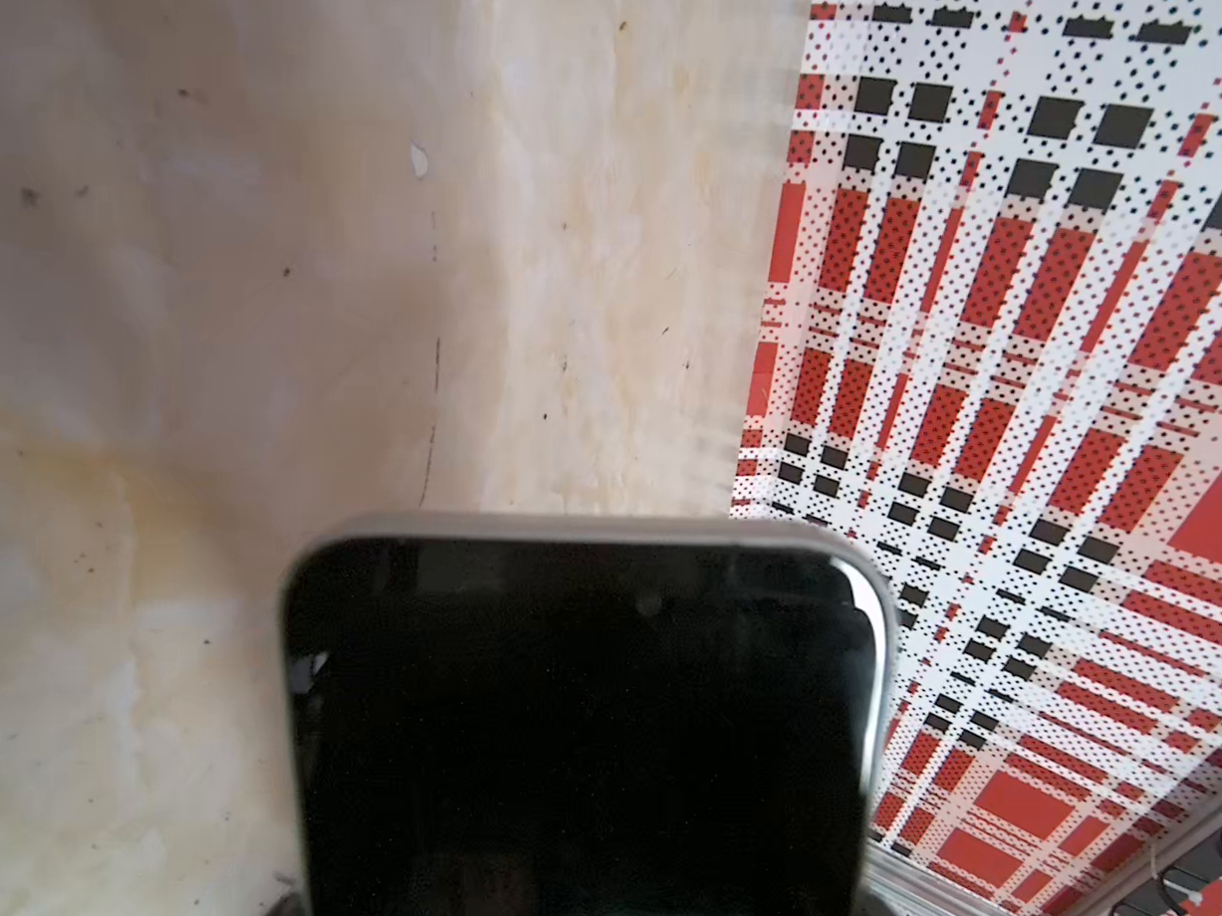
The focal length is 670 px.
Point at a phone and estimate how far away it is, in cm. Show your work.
Position in the image: (586, 705)
Endpoints: (304, 836), (864, 836)
Apparent span = 864 - 304 = 560 px
True span ≈ 6.6 cm
Distance from the camera = focal length × true span / apparent span = 670 × 6.6 / 560 = 7.9 cm
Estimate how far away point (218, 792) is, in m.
0.169
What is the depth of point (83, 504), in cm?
11.8
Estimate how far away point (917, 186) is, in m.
0.441
